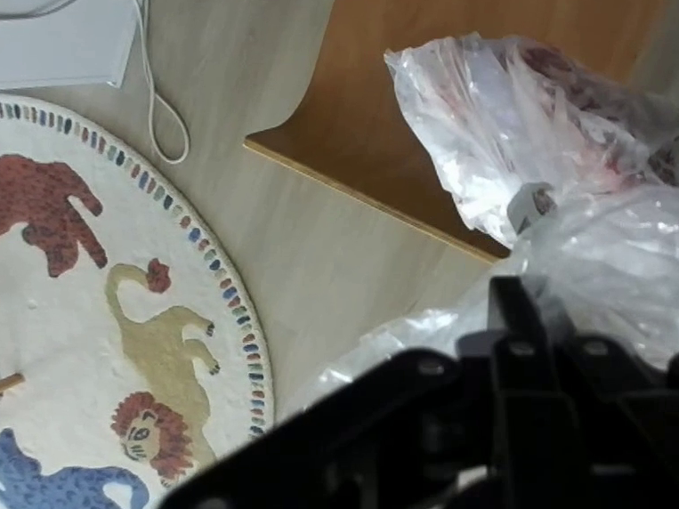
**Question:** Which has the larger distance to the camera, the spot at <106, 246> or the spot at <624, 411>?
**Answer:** The spot at <106, 246>.

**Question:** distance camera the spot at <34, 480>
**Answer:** About 6.7 feet.

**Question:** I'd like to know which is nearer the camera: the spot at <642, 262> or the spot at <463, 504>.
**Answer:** The spot at <463, 504>.

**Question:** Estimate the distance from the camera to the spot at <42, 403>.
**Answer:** About 6.3 feet.

